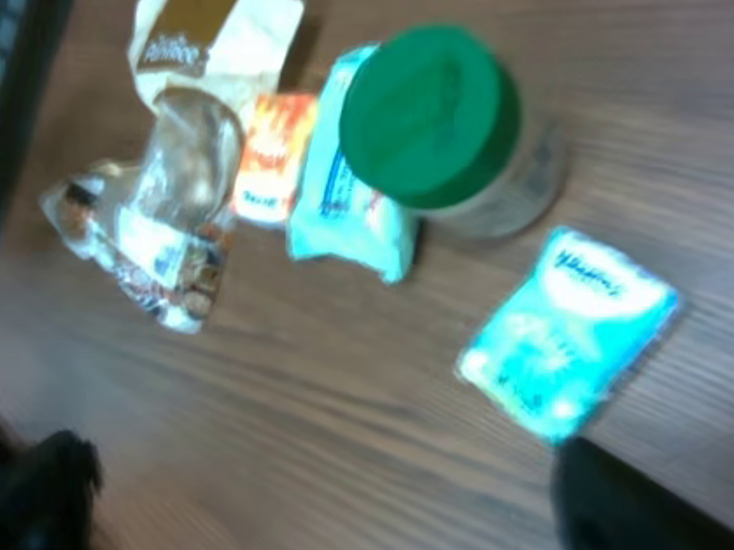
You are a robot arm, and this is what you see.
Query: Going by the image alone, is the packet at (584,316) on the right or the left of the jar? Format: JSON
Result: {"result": "right"}
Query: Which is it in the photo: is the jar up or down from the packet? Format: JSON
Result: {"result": "up"}
